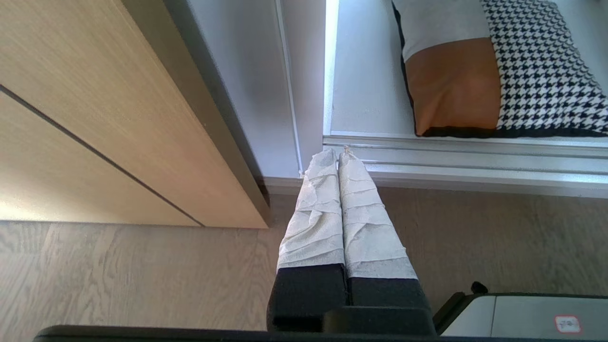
the surface at <50, 229> / the surface at <152, 18> distance (m) = 0.773
Distance (the surface at <235, 177>, the surface at <67, 286>) (m) = 0.564
distance camera to the surface at <152, 18> (m) = 0.220
measured depth of the surface at <235, 177> (m) = 0.434
the surface at <109, 146> observed depth (m) = 0.362
distance the surface at <57, 231> to the surface at <109, 146> (m) = 0.560
d_depth(the surface at <57, 231>, the surface at <565, 114>) (m) = 0.115
camera-to-surface at <67, 286> distance (m) = 0.695
